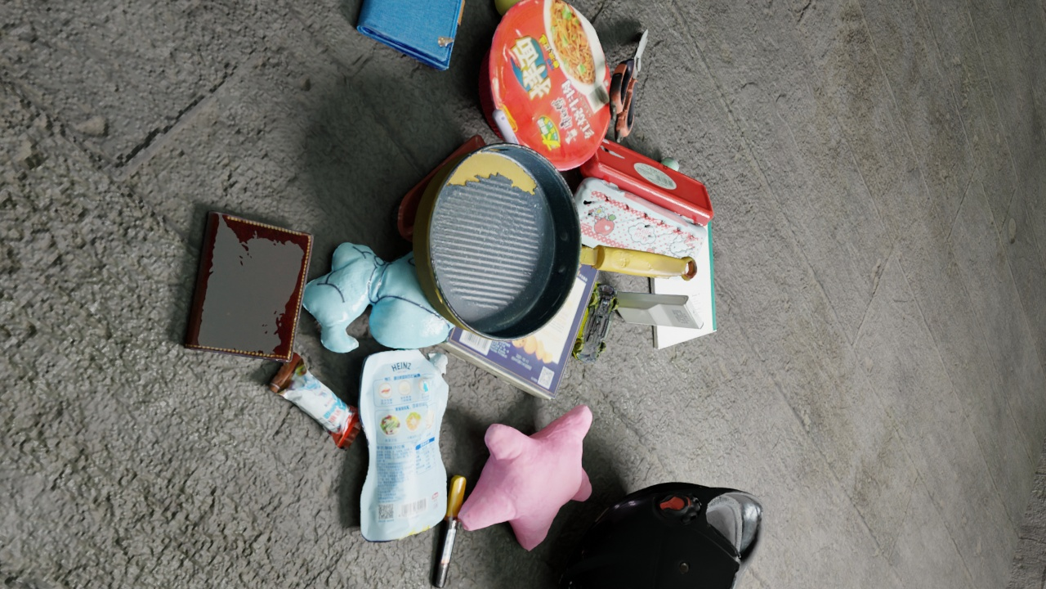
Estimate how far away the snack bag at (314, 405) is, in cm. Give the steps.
Edges: (279, 368), (357, 434)
Physical size ~ 9.8 cm
Size in the image = sqrt((357 - 279)**2 + (434 - 368)**2) = 102 px
Focal length ~ 750 px
Distance = focal length * physical size / size in the image = 750 * 9.8 / 102 = 72.1 cm
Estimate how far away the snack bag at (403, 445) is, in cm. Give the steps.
Edges: (403, 350), (403, 538)
Physical size ~ 19.2 cm
Size in the image = 538 - 350 = 188 px
Distance = focal length * physical size / size in the image = 750 * 19.2 / 188 = 76.6 cm
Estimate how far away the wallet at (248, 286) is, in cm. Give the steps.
Edges: (259, 222), (234, 354)
Physical size ~ 12.0 cm
Size in the image = sqrt((259 - 234)**2 + (354 - 222)**2) = 134 px
Distance = focal length * physical size / size in the image = 750 * 12.0 / 134 = 67.2 cm
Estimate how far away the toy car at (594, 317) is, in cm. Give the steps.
Edges: (609, 285), (583, 362)
Physical size ~ 10.3 cm
Size in the image = sqrt((609 - 583)**2 + (362 - 285)**2) = 81 px
Distance = focal length * physical size / size in the image = 750 * 10.3 / 81 = 95.4 cm
